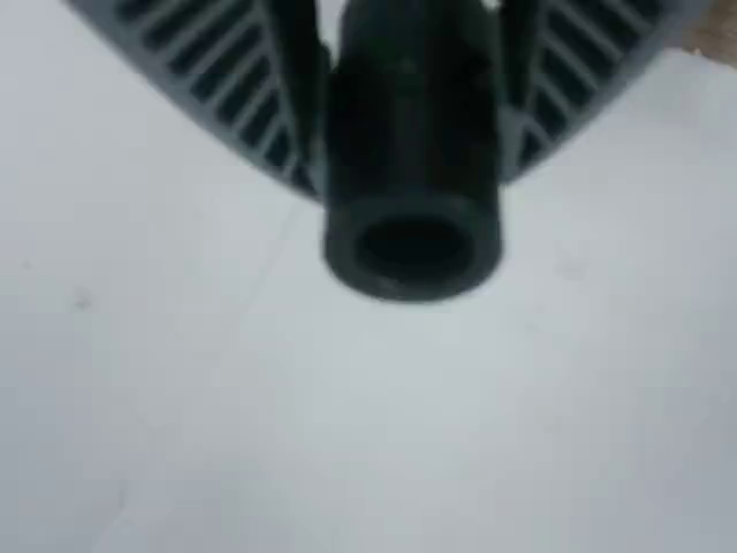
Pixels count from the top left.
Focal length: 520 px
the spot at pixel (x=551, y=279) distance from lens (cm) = 23
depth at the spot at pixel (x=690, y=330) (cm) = 24
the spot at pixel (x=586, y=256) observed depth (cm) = 23
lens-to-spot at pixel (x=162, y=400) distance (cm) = 23
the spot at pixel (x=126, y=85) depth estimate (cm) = 20
